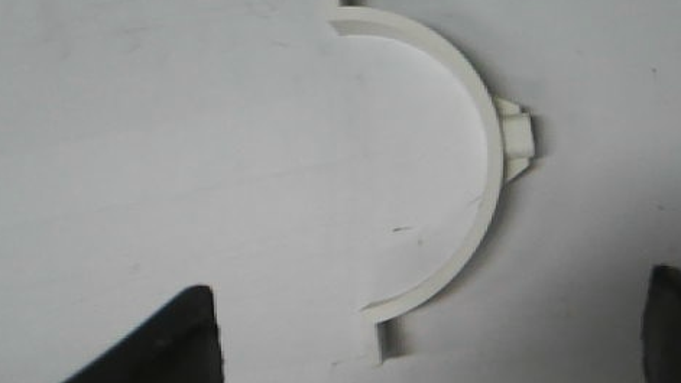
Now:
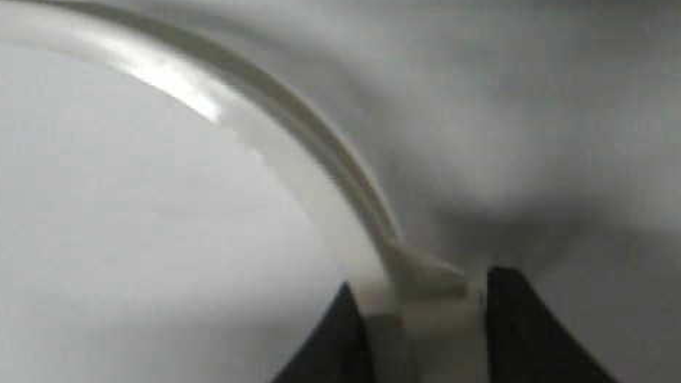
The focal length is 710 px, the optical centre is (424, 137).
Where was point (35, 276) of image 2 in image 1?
out of view
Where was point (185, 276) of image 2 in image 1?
out of view
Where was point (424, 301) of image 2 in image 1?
on the gripper
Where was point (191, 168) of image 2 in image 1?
out of view
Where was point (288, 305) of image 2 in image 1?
out of view
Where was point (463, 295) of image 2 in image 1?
on the gripper
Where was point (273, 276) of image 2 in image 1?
out of view
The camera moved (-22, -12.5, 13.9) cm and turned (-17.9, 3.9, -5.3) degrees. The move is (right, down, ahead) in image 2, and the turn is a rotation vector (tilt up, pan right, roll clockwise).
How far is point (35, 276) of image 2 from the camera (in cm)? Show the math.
In image 1: out of view, so can't triangulate
Depth by eye ≈ 13.9 cm
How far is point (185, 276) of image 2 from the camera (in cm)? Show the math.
In image 1: out of view, so can't triangulate
Depth by eye ≈ 13.8 cm
